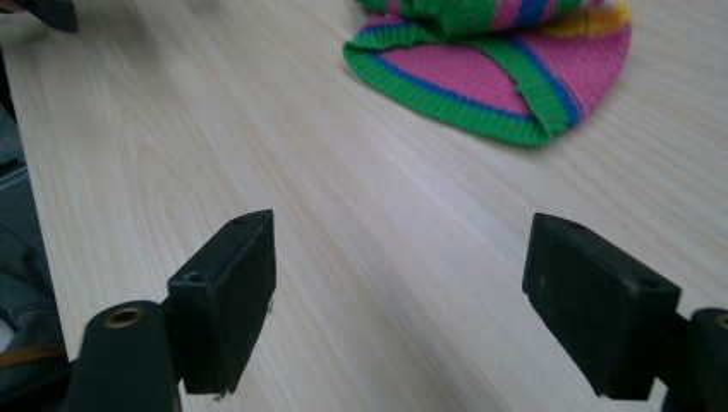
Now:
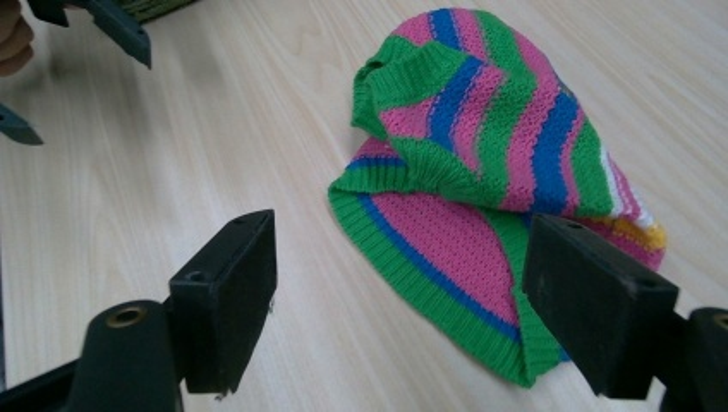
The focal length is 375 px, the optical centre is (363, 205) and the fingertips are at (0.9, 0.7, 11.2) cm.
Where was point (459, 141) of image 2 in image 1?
out of view
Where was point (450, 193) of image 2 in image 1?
[451, 22]
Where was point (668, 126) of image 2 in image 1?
out of view
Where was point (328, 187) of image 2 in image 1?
[342, 50]
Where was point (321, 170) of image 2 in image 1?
[331, 47]
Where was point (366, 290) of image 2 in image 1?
[388, 116]
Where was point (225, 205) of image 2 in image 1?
[247, 83]
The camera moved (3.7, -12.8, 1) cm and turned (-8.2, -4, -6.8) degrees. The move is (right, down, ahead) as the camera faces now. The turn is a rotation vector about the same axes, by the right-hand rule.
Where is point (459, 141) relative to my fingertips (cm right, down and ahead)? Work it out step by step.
Same point in image 1: out of view, so can't triangulate
Depth by eye ≈ 19.1 cm
Right of the camera = (x - centre x) * depth / focal length = (459 - 363) * 19.1 / 375 = 4.9 cm
Down from the camera = (y - centre y) * depth / focal length = (141 - 205) * 19.1 / 375 = -3.3 cm
From the fingertips = (right, down, depth) - fingertips = (4.9, -3.3, 19.1) - (0.9, 0.7, 11.2) = (4.0, -4.0, 7.9) cm
If I closed now, would that point be between the fingertips? no
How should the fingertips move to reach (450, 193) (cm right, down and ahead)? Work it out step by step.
Same point in image 1: (451, 22)
Lens distortion: small
Corrected for the turn = (451, 22) rotated by (8.2, 4, 6.8) degrees = (515, -40)
Parallax in y = -40 - 193 = -233 px
Pixels from centre = -40 - 205 = -245 px
Depth = (focal length * move down - pixels from centre * move ahead) / parallax = (375 * (-12.8) - (-245) * 1) / (-233) = (-4800 - (-245)) / (-233) = -4555 / (-233) = 19.5 cm
Right of the camera = (x - centre x) * depth / focal length = (450 - 363) * 19.5 / 375 = 4.5 cm
Down from the camera = (y - centre y) * depth / focal length = (193 - 205) * 19.5 / 375 = -0.6 cm
From the fingertips = (right, down, depth) - fingertips = (4.5, -0.6, 19.5) - (0.9, 0.7, 11.2) = (3.6, -1.3, 8.3) cm
If I closed now, would that point be between the fingertips? no
